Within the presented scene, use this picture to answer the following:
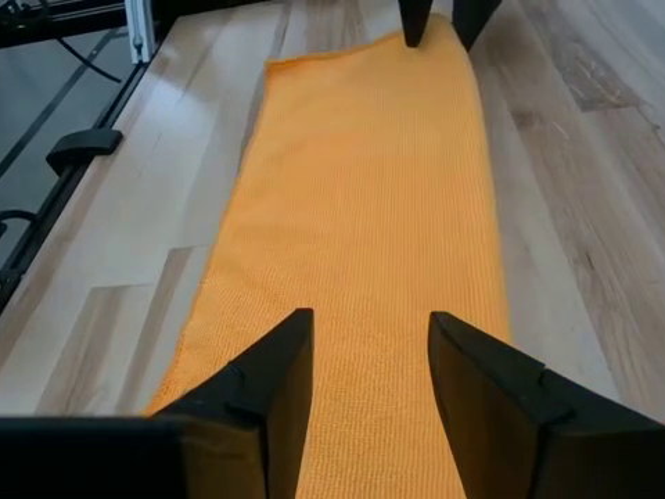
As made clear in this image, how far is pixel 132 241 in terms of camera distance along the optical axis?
11.31 inches

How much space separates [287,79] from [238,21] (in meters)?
0.17

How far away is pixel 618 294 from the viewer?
0.21 m

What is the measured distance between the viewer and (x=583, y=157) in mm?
269

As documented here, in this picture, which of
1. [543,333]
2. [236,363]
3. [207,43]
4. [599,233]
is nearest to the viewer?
[236,363]

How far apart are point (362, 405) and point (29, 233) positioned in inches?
10.44

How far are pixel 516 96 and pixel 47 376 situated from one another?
340 mm

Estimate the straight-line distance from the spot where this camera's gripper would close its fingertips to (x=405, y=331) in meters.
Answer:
0.11

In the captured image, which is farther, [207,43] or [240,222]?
[207,43]

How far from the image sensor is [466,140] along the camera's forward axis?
29.1cm

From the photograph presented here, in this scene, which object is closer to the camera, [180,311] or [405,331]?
[405,331]

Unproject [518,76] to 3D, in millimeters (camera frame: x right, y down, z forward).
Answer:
(139, -129, 336)

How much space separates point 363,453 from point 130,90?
1.306 ft

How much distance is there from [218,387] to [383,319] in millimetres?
158

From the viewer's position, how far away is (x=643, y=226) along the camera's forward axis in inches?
9.06

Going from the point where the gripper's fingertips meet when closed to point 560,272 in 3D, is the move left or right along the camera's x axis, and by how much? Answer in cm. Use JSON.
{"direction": "right", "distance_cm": 10.2}

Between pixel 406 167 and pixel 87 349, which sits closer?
pixel 87 349

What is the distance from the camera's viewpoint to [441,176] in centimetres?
27.7

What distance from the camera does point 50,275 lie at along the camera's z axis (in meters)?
0.28

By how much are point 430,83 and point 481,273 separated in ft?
0.57

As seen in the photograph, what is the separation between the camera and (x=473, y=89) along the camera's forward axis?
32.0 cm

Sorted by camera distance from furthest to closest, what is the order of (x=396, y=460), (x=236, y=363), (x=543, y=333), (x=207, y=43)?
(x=207, y=43)
(x=543, y=333)
(x=396, y=460)
(x=236, y=363)

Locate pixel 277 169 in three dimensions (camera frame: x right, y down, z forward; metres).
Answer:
(-0.038, -0.054, 0.309)

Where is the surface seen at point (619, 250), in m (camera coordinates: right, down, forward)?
(0.143, 0.000, 0.223)

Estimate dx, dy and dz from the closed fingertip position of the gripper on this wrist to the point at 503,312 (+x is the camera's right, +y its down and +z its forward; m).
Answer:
(0.070, 0.011, 0.102)

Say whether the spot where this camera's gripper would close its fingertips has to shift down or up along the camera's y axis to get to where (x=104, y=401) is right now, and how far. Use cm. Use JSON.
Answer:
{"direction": "down", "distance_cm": 5.4}

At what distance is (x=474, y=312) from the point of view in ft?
0.70
